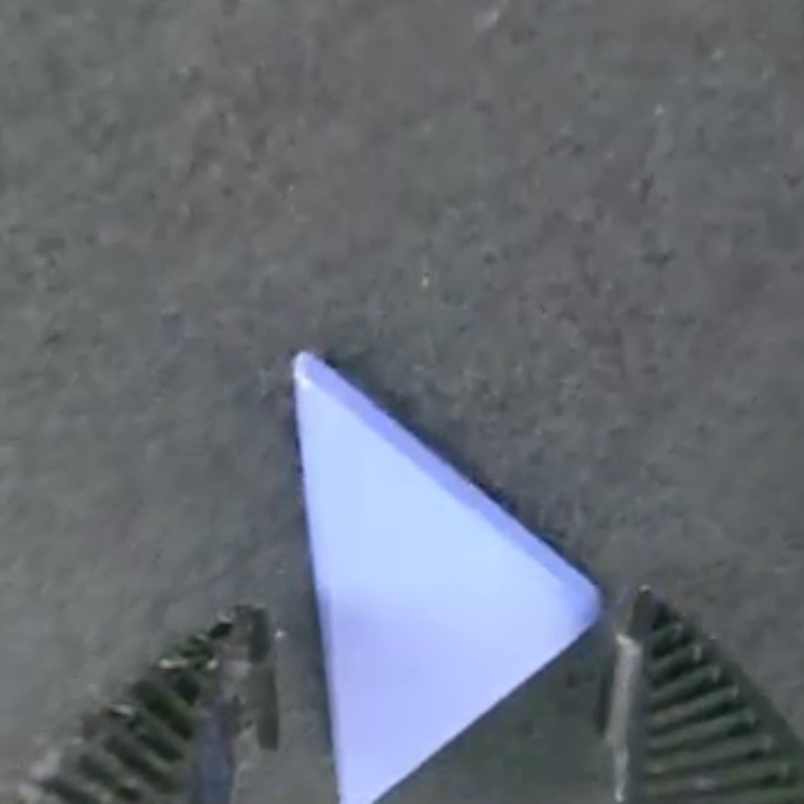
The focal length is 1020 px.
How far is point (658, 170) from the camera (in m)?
0.106
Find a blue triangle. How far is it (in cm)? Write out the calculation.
Location: (412, 547)
Opposite edges: (314, 587), (563, 558)
Size in pixels = √((563 − 314)² + (587 − 558)²) = 251 px
Physical size ≈ 3.1 cm
Distance from the camera = focal length × physical size ÷ size in pixels = 1020 × 3.1 ÷ 251 = 12.6 cm
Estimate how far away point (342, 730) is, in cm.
13.9
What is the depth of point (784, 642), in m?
0.134
